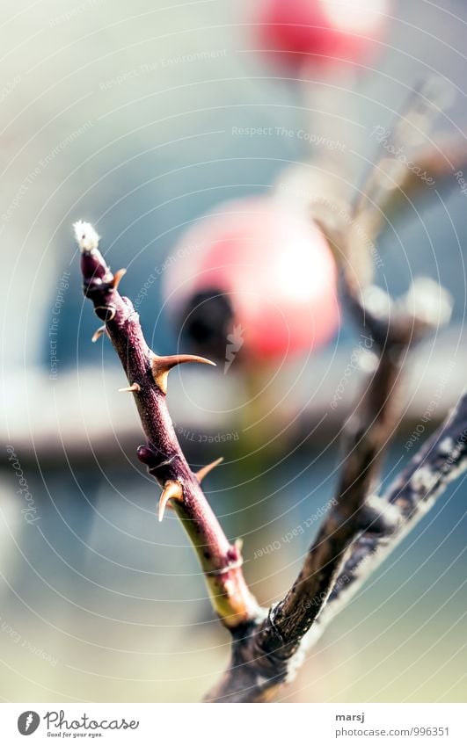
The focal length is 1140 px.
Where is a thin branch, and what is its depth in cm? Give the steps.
Pixel: (163, 433)
Endpoints: (78, 222), (240, 619)
Size in pixels = √((240 − 78)² + (619 − 222)²) = 429 px
Actual size ≈ 3.3 cm
Depth = focal length × actual size ÷ size in pixels = 1140 × 3.3 ÷ 429 = 8.8 cm
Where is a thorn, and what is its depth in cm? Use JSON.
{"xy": [169, 364], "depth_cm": 8.7}
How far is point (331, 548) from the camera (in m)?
0.09
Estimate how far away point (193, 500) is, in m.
0.09
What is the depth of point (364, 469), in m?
0.08
